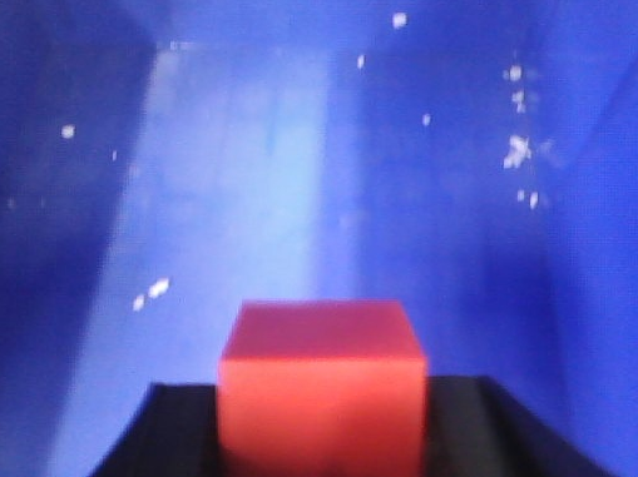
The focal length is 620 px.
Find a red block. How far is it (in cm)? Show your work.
Location: (321, 391)
Endpoints: (218, 421), (424, 421)
Apparent size = 424 − 218 = 206 px
Physical size ≈ 3.3 cm
Depth = focal length × physical size ÷ apparent size = 620 × 3.3 ÷ 206 = 9.9 cm
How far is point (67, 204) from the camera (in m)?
0.349
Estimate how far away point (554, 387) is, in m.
0.297
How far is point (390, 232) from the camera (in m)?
0.341
